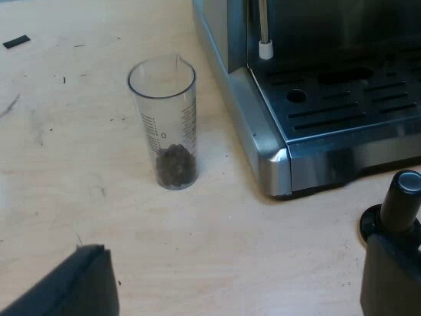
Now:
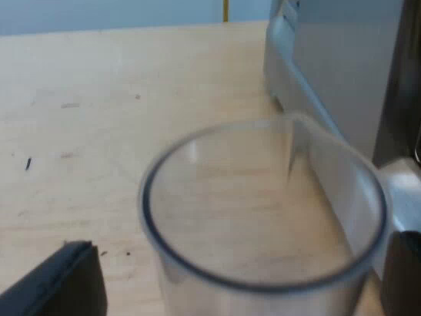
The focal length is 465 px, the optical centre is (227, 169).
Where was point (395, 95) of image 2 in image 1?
[232, 38]
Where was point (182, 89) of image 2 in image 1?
[145, 32]
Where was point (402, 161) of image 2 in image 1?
[241, 68]
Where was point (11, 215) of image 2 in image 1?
[62, 105]
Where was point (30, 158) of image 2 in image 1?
[64, 77]
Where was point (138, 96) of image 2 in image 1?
[119, 37]
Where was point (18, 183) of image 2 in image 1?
[61, 90]
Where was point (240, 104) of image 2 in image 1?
[180, 40]
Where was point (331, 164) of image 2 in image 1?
[218, 72]
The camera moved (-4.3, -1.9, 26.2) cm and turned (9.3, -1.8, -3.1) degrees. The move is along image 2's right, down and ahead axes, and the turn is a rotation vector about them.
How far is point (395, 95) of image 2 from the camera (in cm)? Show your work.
Match in image 1: (232, 38)
Lens distortion: small
Corrected for the turn = (232, 38) rotated by (-9.3, 1.8, 3.1) degrees = (251, 117)
Disparity in x = 251 − 395 = -144 px
Pixels from centre = 251 − 227 = 24 px
Depth = (focal length × move right − pixels from centre × move ahead) / disparity = (465 × (-4.3) − 24 × 26.2) / (-144) = (-1999.5 − 628.8) / (-144) = -2628.3 / (-144) = 18.3 cm
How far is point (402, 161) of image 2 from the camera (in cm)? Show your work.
Match in image 1: (241, 68)
Lens distortion: small
Corrected for the turn = (241, 68) rotated by (-9.3, 1.8, 3.1) degrees = (259, 146)
Disparity in x = 259 − 402 = -143 px
Pixels from centre = 259 − 227 = 32 px
Depth = (focal length × move right − pixels from centre × move ahead) / disparity = (465 × (-4.3) − 32 × 26.2) / (-143) = (-1999.5 − 838.4) / (-143) = -2837.9 / (-143) = 19.8 cm
